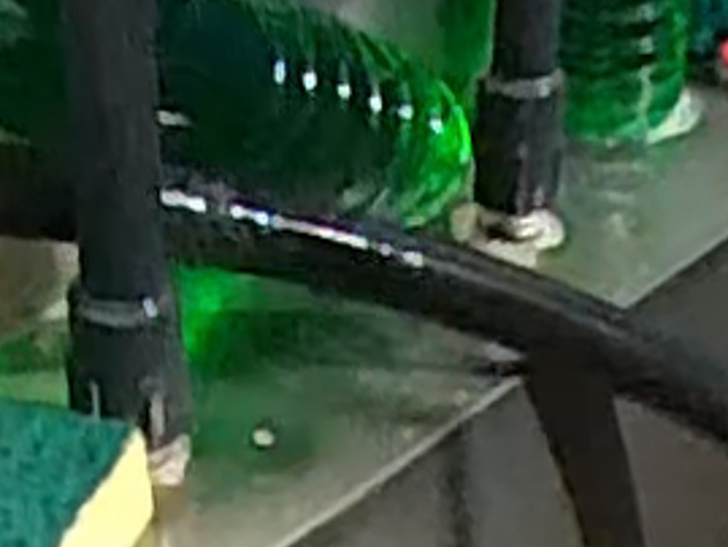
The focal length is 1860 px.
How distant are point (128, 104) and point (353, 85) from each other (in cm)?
8.9

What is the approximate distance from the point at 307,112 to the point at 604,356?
112 millimetres

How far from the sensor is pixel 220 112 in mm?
482

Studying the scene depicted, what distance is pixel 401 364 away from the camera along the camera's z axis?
1.674ft

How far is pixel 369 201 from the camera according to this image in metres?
0.527

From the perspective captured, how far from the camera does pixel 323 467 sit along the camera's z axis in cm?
49.1

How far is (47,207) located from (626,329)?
0.181 metres

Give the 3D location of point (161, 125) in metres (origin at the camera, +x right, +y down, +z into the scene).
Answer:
(-0.050, -0.037, 0.466)

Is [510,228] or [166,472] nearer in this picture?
[166,472]

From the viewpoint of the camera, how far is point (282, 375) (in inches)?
19.53

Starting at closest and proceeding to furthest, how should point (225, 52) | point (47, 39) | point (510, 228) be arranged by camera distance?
point (47, 39) < point (225, 52) < point (510, 228)

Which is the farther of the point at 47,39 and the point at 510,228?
the point at 510,228

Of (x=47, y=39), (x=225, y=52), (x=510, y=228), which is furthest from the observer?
(x=510, y=228)

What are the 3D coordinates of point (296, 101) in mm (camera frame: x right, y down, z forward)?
(-18, -47, 510)

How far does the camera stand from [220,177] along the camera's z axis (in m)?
0.474

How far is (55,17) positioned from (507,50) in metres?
0.186

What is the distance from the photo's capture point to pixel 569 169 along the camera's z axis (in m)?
0.583

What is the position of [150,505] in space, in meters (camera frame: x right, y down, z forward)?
(-0.052, 0.056, 0.457)

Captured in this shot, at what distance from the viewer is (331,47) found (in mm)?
514

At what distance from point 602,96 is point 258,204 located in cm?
17.1

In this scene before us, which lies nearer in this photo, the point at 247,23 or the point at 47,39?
the point at 47,39

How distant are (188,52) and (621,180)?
18.1 centimetres

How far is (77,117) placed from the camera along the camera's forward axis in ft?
1.464
